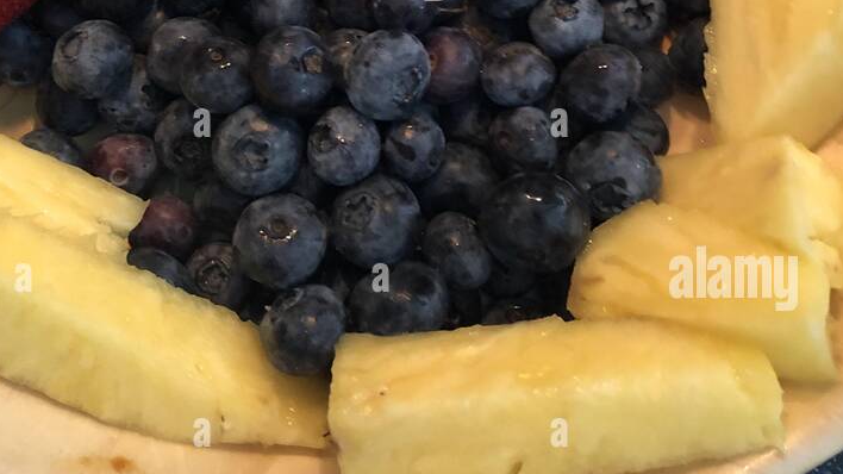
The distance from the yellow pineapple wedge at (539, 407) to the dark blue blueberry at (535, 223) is 3.1 cm.
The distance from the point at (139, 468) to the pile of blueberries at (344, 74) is 7.1 cm.
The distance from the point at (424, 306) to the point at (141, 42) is 7.2 cm.
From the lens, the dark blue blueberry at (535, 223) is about 23.9 cm away.
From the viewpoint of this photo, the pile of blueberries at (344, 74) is 25.0 cm away.
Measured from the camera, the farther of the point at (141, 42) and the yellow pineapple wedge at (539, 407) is the point at (141, 42).
